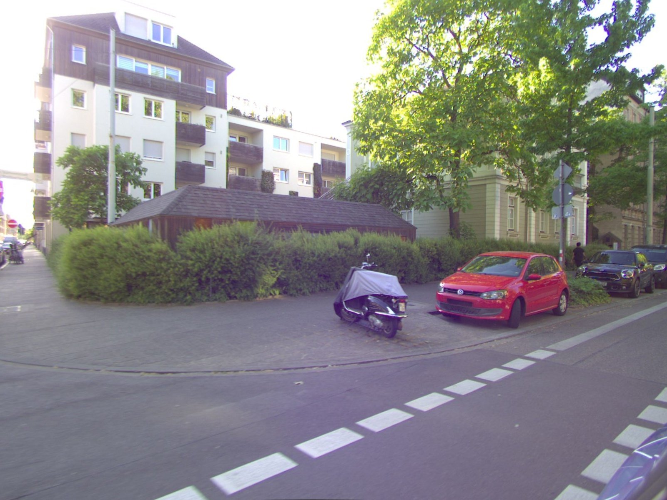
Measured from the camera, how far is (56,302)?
994 cm

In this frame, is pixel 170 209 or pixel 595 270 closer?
pixel 170 209

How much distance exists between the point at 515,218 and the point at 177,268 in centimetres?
1994

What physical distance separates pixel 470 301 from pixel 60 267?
1033 cm

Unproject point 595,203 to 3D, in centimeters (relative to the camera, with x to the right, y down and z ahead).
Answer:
(2159, -370, 3527)

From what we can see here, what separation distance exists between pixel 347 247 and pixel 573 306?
6.03 m

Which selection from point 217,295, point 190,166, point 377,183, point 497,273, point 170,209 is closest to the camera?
point 497,273

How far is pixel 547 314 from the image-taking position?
9715 mm

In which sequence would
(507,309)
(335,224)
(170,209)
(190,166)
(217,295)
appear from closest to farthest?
(507,309), (217,295), (170,209), (335,224), (190,166)

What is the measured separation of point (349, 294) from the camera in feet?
24.9

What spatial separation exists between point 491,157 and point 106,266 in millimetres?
18082

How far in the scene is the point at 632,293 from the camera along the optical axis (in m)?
14.4

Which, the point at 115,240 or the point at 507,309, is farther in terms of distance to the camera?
the point at 115,240

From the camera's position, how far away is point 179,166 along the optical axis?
29.5m

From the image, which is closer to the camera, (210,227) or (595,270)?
(210,227)

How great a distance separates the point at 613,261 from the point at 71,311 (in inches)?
658

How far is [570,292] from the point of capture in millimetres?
11369

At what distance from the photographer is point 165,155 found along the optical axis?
28.9m

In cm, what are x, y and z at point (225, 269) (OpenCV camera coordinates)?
(-255, 43, 963)

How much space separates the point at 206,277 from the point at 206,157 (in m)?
24.9

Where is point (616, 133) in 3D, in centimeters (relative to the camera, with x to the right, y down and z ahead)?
(789, -313, 1191)

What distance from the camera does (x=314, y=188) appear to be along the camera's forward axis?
41.0 metres

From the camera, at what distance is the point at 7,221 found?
27.3 metres
